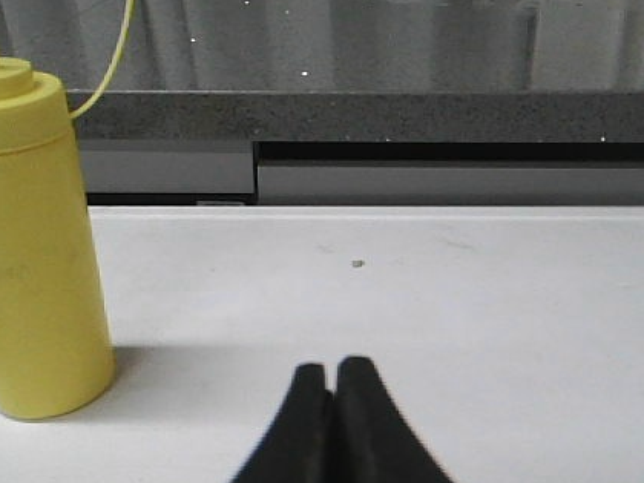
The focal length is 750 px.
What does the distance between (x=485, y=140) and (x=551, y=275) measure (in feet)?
0.385

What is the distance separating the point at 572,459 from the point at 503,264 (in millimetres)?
181

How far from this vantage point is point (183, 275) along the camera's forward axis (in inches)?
20.18

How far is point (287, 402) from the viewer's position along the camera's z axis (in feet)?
0.324

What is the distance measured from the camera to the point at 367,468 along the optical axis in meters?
0.083

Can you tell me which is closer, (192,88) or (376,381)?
(376,381)

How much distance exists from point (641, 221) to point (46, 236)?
0.427 m

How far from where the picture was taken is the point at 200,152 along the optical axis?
594 mm

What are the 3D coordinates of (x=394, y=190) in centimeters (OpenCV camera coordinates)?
(5.9, -4.1, 60.4)

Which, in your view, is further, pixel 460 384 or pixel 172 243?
pixel 172 243

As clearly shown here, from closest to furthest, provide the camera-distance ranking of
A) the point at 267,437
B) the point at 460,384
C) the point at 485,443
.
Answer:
the point at 267,437, the point at 485,443, the point at 460,384

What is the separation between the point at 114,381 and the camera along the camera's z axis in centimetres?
41.2

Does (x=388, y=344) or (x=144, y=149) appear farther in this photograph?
(x=144, y=149)

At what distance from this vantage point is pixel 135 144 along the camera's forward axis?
593 millimetres

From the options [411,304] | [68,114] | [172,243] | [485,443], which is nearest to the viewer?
[68,114]

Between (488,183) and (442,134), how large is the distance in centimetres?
6.5

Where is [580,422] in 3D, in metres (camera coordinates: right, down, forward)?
(0.128, 0.089, 0.377)

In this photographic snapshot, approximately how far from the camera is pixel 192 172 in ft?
1.983

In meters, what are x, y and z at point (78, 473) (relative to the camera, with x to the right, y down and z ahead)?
(-0.111, 0.106, 0.354)

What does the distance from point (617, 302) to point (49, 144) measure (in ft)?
1.121

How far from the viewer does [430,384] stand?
40.5 cm

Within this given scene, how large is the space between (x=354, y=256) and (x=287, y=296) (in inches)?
2.66

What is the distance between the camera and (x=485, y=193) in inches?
23.65
